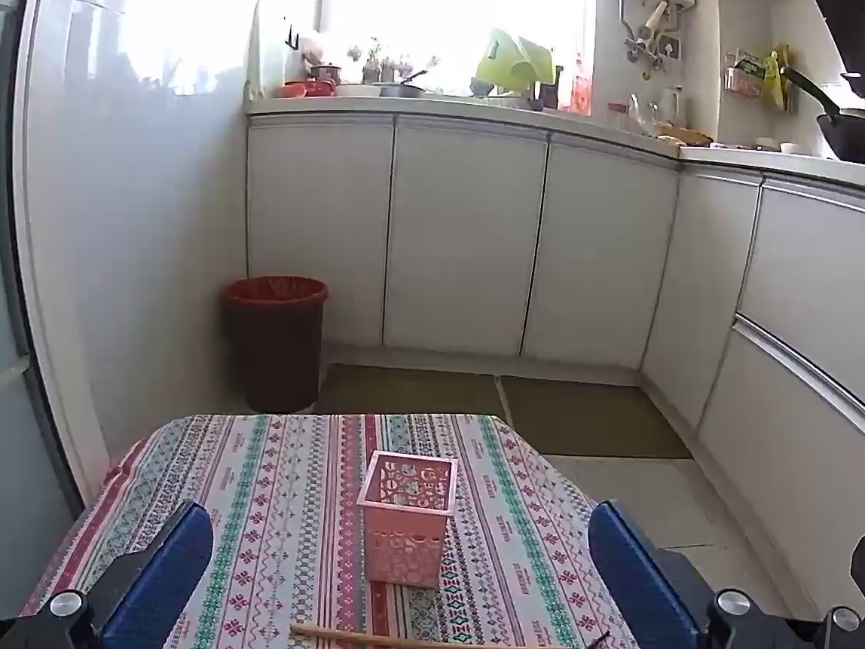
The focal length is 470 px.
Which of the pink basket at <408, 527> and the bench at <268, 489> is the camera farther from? the bench
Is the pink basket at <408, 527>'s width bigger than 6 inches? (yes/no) no
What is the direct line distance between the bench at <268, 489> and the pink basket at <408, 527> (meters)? 0.208 meters
